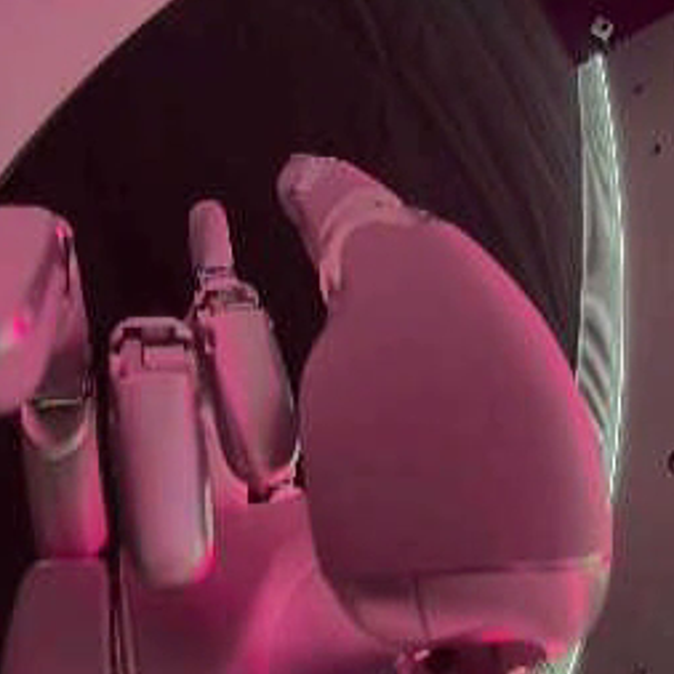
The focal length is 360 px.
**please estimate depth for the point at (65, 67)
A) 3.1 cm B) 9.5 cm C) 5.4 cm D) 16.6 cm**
D

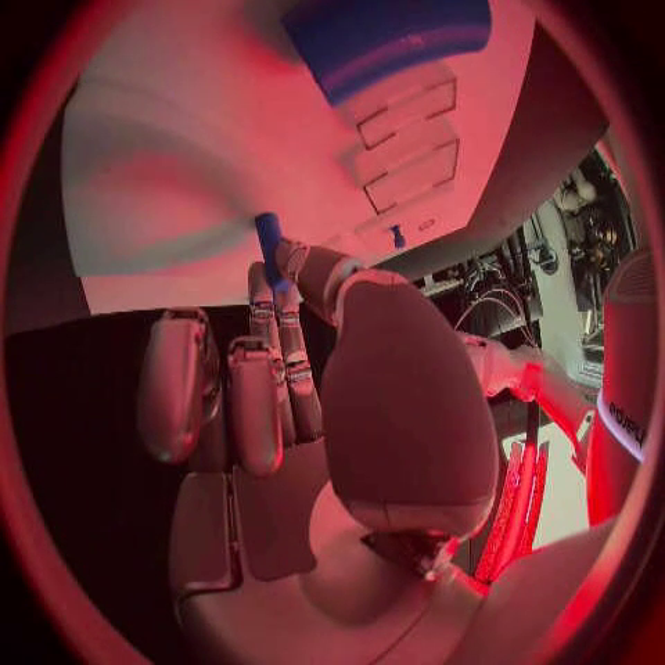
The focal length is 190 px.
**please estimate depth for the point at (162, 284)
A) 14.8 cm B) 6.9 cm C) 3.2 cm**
A

